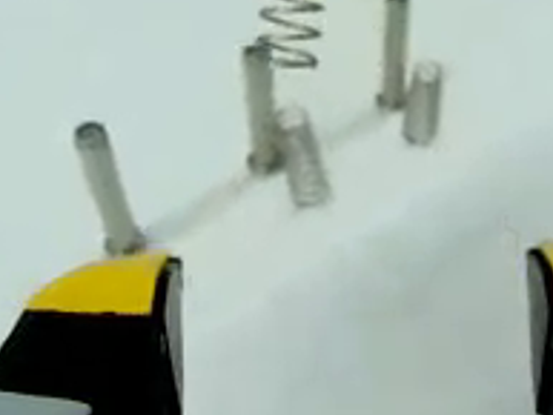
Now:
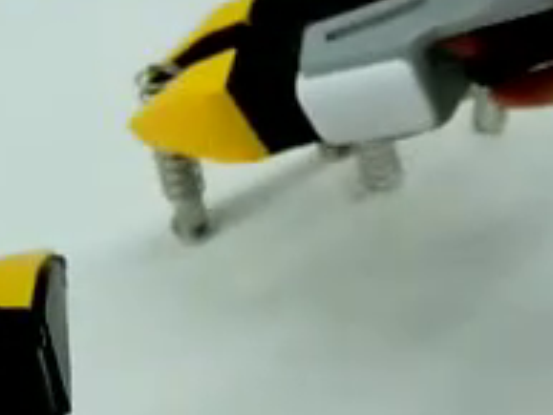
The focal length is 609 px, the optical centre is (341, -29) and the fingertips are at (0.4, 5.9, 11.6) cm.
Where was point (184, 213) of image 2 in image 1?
[117, 235]
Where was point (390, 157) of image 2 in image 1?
[318, 174]
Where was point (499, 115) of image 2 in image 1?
[431, 126]
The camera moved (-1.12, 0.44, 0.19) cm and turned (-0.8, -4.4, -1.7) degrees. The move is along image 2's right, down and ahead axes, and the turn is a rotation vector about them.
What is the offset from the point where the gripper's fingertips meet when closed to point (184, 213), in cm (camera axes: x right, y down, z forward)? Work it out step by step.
Same point in image 1: (117, 235)
Lens distortion: too large to triangulate
Estimated depth ≈ 20.1 cm
Right of the camera ≈ -5.6 cm
Down from the camera ≈ 8.7 cm
Offset = (right, down, depth) - fingertips = (-5.6, 8.7, 20.1) - (0.4, 5.9, 11.6) = (-6.0, 2.8, 8.5) cm
Between the fingers? no
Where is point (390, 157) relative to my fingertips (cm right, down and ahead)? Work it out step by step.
Same point in image 1: (318, 174)
Lens distortion: too large to triangulate
Estimated depth ≈ 23.6 cm
Right of the camera ≈ 2.0 cm
Down from the camera ≈ 7.4 cm
Offset = (right, down, depth) - fingertips = (2.0, 7.4, 23.6) - (0.4, 5.9, 11.6) = (1.6, 1.5, 12.0) cm
Between the fingers? no
